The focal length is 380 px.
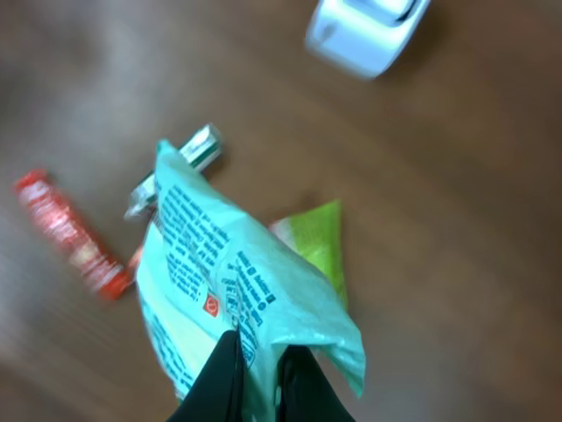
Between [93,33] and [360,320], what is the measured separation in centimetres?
41.9

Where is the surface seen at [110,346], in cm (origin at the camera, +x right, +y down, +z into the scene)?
(-17.4, 13.8, 38.0)

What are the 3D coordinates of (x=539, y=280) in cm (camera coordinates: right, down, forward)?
(28.7, 7.8, 43.2)

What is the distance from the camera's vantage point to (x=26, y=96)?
15.12 inches

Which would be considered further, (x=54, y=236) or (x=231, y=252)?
(x=54, y=236)

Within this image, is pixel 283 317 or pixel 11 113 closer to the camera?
pixel 283 317

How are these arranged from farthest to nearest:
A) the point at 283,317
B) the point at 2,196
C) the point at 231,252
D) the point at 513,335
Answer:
the point at 513,335 → the point at 2,196 → the point at 231,252 → the point at 283,317

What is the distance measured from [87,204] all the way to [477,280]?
42.6cm

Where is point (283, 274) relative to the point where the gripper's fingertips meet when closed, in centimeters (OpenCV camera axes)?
(0.5, -1.8, 0.5)

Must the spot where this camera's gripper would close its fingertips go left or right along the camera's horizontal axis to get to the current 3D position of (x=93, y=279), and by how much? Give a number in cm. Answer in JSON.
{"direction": "left", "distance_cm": 18.9}

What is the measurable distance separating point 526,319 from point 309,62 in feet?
1.215

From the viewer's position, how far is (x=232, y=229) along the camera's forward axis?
115mm

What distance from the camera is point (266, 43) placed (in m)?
0.414

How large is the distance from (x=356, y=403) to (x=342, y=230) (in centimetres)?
18.3

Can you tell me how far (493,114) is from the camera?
0.437m

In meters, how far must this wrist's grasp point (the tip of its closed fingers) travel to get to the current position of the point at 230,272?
0.024

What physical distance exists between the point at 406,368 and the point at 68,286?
36.5cm

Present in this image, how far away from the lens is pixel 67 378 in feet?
1.226

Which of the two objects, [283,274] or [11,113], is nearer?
[283,274]

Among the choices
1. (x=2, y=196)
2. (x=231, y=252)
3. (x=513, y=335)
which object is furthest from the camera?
(x=513, y=335)

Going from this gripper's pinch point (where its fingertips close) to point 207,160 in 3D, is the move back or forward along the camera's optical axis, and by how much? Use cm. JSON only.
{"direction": "forward", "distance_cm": 28.1}

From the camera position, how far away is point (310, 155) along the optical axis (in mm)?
412

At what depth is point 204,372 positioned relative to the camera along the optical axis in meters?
0.070

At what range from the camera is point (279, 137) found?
0.410 metres

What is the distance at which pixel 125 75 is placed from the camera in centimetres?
39.6

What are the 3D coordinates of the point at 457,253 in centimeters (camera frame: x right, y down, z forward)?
(19.3, 4.7, 42.4)

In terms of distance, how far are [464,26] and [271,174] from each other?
0.922 feet
